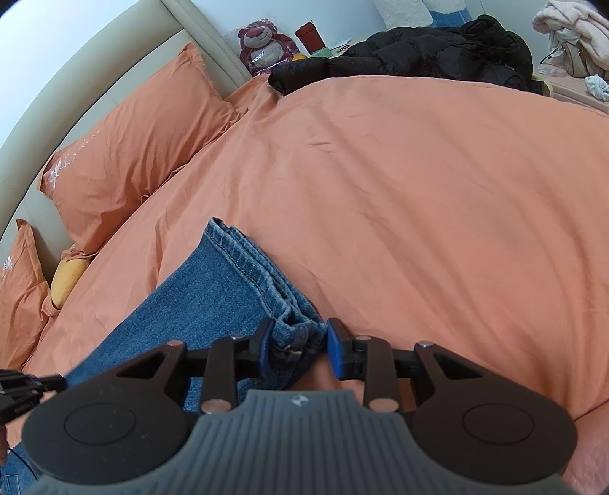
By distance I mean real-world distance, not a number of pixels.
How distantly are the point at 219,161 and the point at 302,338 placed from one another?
386mm

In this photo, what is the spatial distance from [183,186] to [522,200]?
46.3cm

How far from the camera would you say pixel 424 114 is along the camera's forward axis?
0.228 m

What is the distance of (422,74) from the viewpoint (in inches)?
20.70

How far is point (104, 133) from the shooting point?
61.1 centimetres

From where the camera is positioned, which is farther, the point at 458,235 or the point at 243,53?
the point at 243,53

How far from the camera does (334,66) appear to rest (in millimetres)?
496

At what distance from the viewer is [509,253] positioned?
4.53 inches

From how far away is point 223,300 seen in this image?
17.9 centimetres

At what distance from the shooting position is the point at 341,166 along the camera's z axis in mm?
238

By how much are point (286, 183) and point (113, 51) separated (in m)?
1.022

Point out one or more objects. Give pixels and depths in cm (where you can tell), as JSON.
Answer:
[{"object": "black puffer jacket", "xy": [418, 57], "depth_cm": 51.1}, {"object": "clear wrapper", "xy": [266, 41]}, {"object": "cream padded headboard", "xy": [95, 72], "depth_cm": 64.4}, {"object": "yellow cushion", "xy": [68, 277], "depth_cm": 64.1}, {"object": "orange duvet", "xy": [418, 198], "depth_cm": 16.9}, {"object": "dark red cup", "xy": [308, 36], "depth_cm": 84.5}]

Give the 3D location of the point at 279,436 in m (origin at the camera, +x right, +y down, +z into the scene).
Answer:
(-0.005, 0.035, 0.047)

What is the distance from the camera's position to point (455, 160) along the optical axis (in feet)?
0.565

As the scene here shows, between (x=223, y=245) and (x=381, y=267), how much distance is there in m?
0.114

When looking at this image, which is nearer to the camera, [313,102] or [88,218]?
[313,102]

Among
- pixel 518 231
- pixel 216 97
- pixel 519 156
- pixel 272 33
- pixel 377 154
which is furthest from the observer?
pixel 272 33

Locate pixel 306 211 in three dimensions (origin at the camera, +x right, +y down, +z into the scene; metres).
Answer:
(0.003, -0.036, 0.223)
